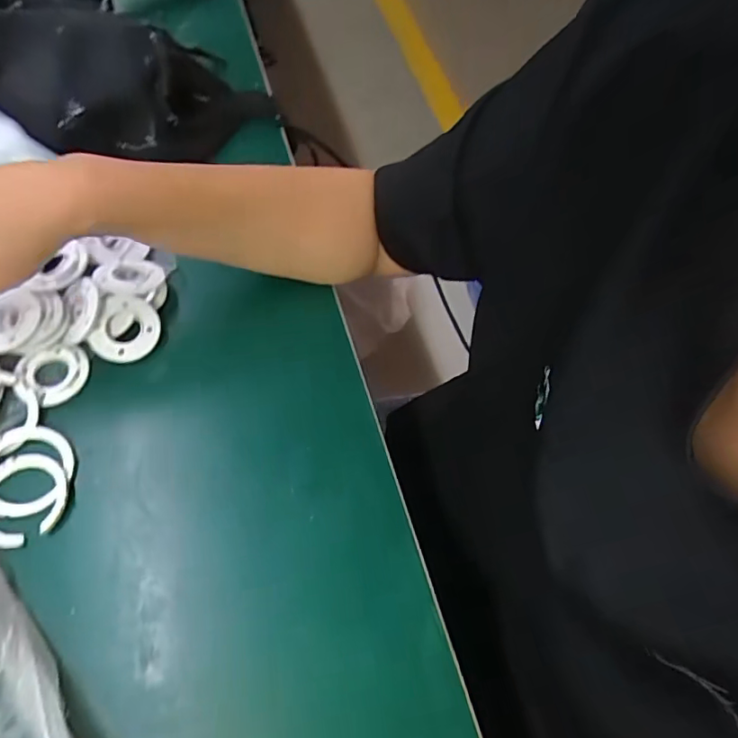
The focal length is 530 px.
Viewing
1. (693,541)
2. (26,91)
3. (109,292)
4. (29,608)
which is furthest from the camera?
(26,91)

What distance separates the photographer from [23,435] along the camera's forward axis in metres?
0.323

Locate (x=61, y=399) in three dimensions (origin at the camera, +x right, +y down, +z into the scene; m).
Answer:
(-0.196, 0.019, 0.339)

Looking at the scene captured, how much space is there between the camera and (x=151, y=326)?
0.359 m

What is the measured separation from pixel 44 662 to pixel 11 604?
0.039 metres

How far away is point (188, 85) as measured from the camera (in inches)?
17.70

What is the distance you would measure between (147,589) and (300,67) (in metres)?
0.737

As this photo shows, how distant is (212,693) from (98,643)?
0.065 m

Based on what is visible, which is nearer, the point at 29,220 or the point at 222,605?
the point at 29,220

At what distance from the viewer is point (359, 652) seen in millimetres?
308

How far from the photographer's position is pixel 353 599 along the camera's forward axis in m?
0.323

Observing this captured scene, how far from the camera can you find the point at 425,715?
0.293m

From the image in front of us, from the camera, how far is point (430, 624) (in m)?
0.319

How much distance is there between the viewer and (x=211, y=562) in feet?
1.029

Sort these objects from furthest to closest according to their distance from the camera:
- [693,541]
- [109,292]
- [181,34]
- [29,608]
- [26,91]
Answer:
[181,34]
[26,91]
[109,292]
[29,608]
[693,541]

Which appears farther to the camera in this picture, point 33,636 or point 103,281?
point 103,281

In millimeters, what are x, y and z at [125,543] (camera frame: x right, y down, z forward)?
(-139, 99, 303)

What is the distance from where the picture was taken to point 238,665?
0.290 metres

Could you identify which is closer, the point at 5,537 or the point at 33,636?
the point at 33,636

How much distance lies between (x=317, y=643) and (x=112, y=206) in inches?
10.33

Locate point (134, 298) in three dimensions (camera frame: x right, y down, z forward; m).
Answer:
(-0.158, -0.048, 0.358)

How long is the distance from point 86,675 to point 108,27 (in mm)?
465

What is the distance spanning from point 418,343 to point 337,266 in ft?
2.733
